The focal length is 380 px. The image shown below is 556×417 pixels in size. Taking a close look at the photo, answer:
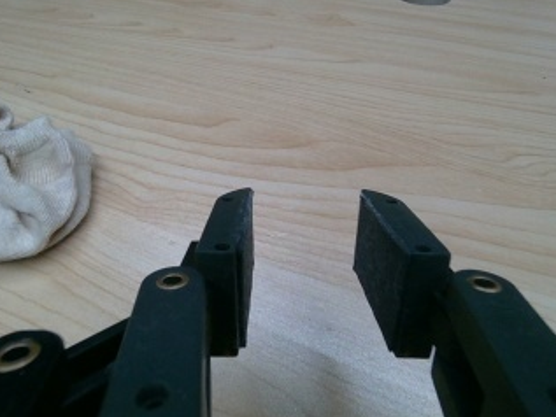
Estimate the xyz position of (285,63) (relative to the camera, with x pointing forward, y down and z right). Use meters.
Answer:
(0.265, -0.101, 0.005)

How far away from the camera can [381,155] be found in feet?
0.645

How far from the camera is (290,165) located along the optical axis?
19.1cm

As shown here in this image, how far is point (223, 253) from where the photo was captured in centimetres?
7.4

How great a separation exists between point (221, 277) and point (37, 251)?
0.113 meters

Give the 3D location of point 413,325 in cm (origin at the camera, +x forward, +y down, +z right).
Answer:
(7.8, 2.4, 2.8)

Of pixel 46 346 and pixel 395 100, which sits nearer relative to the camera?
pixel 46 346

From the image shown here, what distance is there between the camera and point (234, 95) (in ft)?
0.776

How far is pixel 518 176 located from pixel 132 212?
0.604ft

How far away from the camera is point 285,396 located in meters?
0.117

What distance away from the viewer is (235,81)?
249 millimetres

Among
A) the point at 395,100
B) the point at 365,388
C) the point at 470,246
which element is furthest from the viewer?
the point at 395,100

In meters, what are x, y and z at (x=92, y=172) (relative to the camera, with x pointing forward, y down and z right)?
(0.188, -0.018, -0.092)

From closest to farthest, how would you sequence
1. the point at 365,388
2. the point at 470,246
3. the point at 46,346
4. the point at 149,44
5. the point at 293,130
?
1. the point at 46,346
2. the point at 365,388
3. the point at 470,246
4. the point at 293,130
5. the point at 149,44

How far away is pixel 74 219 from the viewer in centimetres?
16.4

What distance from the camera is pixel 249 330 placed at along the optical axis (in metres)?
0.132

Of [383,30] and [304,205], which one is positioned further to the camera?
[383,30]

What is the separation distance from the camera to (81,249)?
0.156 meters

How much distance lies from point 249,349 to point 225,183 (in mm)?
83

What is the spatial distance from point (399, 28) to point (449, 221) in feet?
0.680

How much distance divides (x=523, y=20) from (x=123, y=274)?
0.366m

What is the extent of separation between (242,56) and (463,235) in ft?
0.635
